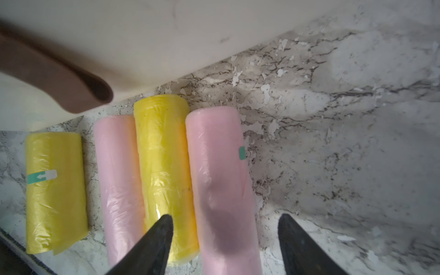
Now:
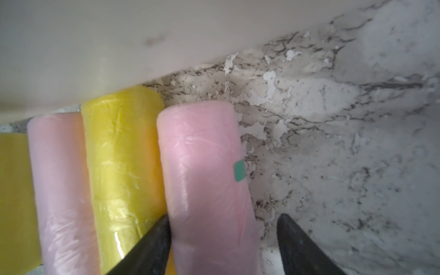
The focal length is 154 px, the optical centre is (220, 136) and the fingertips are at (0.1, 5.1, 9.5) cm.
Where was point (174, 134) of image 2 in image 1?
[197, 127]
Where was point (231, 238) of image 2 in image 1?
[236, 196]
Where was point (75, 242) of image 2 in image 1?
[129, 206]
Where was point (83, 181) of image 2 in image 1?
[134, 163]
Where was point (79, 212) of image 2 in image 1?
[131, 185]
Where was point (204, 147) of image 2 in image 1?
[219, 136]
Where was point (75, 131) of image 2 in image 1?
[127, 127]
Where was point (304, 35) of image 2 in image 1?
[290, 58]
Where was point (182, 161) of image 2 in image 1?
[203, 145]
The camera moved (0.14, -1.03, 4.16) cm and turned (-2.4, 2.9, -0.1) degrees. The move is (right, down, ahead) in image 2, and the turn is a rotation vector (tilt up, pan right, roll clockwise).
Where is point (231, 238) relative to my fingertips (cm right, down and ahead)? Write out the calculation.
In image 1: (236, 196)
Lens distortion: small
Without the rotation = (236, 196) rotated by (2.4, -2.9, 0.1) degrees = (228, 188)
Disparity in y = 188 - 238 = -50 px
Pixels from centre = 188 - 136 = 52 px
Depth = (focal length · move down - pixels from centre · move ahead) / disparity = (154 · (-1.03) - 52 · 4.16) / (-50) = (-158.62 - 216.32) / (-50) = -374.94 / (-50) = 7.5 cm
Right of the camera ≈ 0.5 cm
Down from the camera ≈ 4.6 cm
From the fingertips = (right, down, depth) - fingertips = (0.5, 4.6, 7.5) - (0.1, 5.1, 9.5) = (0.4, -0.5, -2.0) cm
Would the fingertips close on that exact spot? maybe
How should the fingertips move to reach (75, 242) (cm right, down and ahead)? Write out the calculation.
In image 1: (129, 206)
Lens distortion: small
Without the rotation = (129, 206) rotated by (2.4, -2.9, 0.1) degrees = (120, 200)
Disparity in x = 120 - 75 = 45 px
Pixels from centre = 120 - 220 = -100 px
Depth = (focal length · move right - pixels from centre · move ahead) / disparity = (154 · 0.14 - (-100) · 4.16) / 45 = (21.56 - (-416)) / 45 = 437.56 / 45 = 9.7 cm
Right of the camera ≈ -9.2 cm
Down from the camera ≈ 6.3 cm
From the fingertips = (right, down, depth) - fingertips = (-9.2, 6.3, 9.7) - (0.1, 5.1, 9.5) = (-9.3, 1.2, 0.2) cm
Would the fingertips close on that exact spot? no
